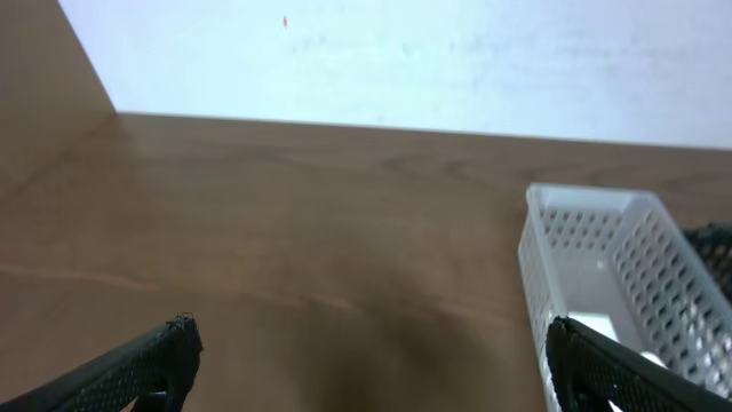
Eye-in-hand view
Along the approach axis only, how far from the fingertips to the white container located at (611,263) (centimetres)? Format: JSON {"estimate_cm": 27.1}
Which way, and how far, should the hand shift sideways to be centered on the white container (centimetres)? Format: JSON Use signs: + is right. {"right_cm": 27.0}
